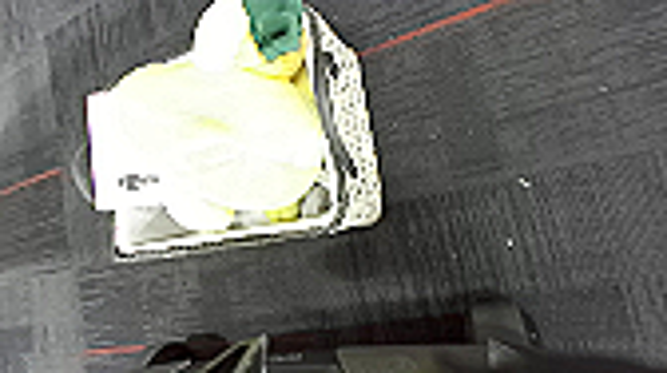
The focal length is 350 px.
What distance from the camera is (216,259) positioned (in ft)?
2.22

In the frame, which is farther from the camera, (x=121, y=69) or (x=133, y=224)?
(x=121, y=69)

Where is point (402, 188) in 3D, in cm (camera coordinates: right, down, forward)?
(12.3, -0.2, 54.1)

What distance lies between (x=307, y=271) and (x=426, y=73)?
377mm

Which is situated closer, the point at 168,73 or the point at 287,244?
the point at 168,73

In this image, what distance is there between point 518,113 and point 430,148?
0.412 ft

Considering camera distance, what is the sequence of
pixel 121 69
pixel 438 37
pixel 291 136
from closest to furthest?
1. pixel 291 136
2. pixel 438 37
3. pixel 121 69

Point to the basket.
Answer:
(347, 148)

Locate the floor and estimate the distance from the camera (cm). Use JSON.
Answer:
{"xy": [518, 140], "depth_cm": 48.1}

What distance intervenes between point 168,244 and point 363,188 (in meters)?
0.29

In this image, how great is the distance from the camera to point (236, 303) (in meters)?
0.66

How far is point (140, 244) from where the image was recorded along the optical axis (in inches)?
22.18

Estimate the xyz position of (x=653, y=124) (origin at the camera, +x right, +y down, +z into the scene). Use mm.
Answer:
(404, -80, 422)

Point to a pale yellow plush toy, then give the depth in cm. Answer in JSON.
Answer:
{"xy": [228, 128], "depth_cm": 34.8}

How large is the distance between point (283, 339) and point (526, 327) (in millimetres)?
385

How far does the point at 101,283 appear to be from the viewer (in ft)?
2.64

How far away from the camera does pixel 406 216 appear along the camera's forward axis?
0.54 meters

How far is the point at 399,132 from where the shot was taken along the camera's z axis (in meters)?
0.54

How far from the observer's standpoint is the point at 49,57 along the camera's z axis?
90.6 cm

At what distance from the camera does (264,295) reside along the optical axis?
63.4 cm
